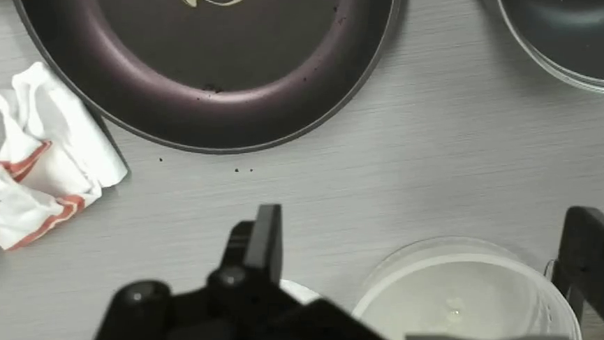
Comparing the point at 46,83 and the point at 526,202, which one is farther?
the point at 526,202

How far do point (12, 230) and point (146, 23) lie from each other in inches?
9.84

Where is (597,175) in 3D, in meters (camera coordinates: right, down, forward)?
(0.319, 0.006, 0.540)

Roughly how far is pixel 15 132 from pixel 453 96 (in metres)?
0.404

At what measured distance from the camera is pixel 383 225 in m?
0.580

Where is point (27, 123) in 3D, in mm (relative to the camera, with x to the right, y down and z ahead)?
(-245, -41, 469)

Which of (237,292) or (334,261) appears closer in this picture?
(237,292)

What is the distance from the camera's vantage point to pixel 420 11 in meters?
0.463

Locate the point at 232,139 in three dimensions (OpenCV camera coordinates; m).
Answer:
(-0.065, -0.029, 0.484)

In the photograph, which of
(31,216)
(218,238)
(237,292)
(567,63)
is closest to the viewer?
(237,292)

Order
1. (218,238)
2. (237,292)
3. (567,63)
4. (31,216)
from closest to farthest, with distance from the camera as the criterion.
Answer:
(237,292)
(567,63)
(31,216)
(218,238)

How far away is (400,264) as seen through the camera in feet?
1.809

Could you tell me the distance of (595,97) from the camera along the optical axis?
1.637 ft

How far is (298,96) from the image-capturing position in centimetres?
49.2

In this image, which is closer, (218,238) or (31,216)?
(31,216)

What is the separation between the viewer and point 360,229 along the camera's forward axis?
1.918ft

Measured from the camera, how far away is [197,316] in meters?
0.106

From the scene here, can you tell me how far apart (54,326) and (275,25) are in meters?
0.491

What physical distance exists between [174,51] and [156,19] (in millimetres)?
32

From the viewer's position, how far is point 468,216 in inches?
22.48

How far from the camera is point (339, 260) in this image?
0.607m

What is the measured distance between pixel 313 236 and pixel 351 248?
48 millimetres
